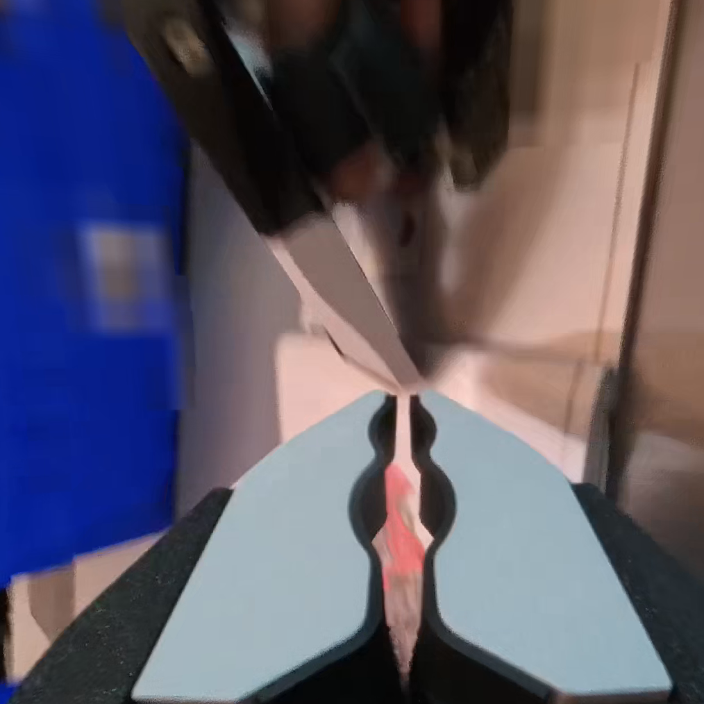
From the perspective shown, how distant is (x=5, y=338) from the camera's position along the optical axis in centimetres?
24.7

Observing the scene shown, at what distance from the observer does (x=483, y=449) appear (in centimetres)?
10.1

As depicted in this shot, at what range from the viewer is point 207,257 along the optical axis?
0.947 feet

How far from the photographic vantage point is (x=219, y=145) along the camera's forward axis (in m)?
0.122

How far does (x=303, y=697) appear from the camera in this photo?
0.062m

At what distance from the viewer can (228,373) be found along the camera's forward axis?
0.270 m

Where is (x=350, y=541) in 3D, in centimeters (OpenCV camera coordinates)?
(0.0, 2.9, 8.2)

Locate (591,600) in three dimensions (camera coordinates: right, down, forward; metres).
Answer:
(0.032, 0.034, 0.068)

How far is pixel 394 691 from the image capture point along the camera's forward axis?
0.166 meters

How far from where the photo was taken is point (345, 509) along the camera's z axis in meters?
0.088

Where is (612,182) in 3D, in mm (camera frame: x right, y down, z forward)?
(63, -38, 134)

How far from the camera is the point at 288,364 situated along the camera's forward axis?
0.229 m
